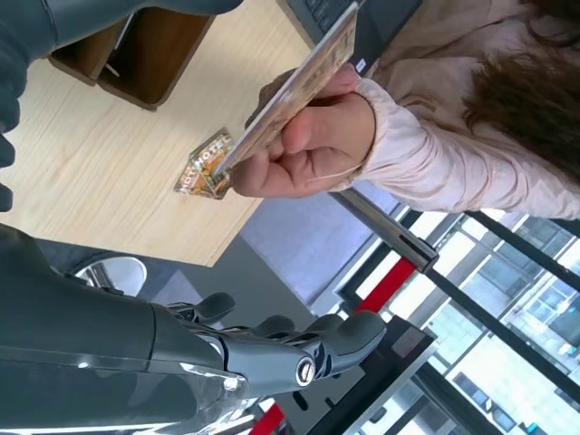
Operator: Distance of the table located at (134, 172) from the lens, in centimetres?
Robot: Close to 40.7 cm.
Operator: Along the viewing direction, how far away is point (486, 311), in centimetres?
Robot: That's 285.7 cm.
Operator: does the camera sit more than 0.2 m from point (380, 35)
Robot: Yes
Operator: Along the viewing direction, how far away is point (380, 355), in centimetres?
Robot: I'd estimate 85.0 cm.
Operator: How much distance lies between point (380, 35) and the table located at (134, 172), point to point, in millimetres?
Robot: Straight line: 359 mm.
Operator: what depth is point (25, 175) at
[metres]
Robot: 0.328 m from the camera.
